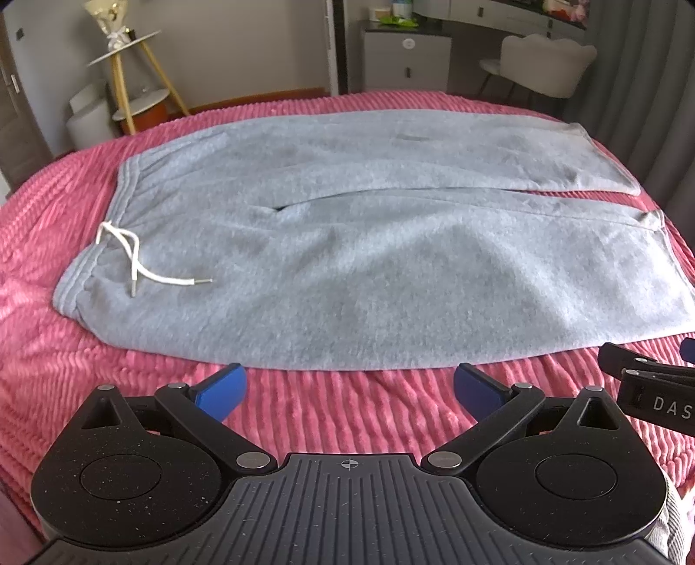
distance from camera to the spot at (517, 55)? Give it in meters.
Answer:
1.044 meters.
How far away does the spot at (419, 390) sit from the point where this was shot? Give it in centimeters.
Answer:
26.2 centimeters.
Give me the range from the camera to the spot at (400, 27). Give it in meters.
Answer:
1.183 meters.
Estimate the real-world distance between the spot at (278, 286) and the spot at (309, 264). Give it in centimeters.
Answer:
4.1 centimeters.
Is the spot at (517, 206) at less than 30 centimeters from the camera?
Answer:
No.
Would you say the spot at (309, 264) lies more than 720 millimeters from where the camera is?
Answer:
No.
